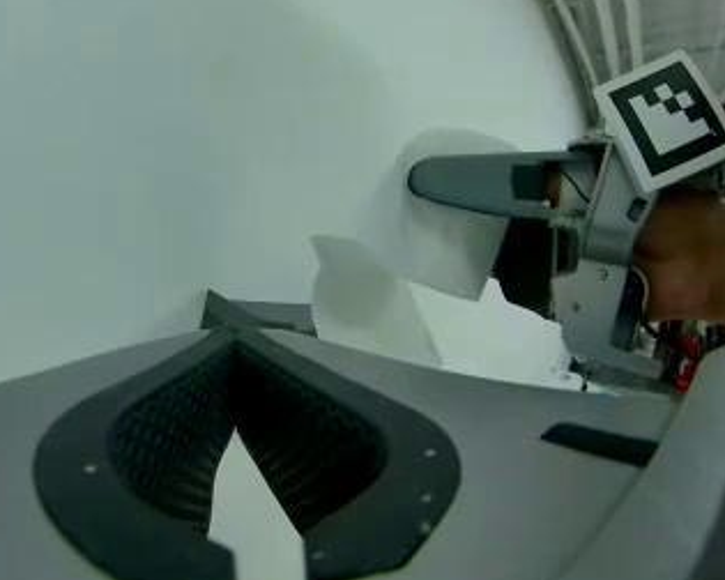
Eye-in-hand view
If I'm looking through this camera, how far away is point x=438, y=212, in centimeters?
22.8

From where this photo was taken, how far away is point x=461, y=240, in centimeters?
23.7

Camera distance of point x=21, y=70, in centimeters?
13.3

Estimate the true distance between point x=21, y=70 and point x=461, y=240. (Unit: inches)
13.5

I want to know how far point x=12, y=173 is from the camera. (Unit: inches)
6.1

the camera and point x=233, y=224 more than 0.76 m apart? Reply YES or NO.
NO

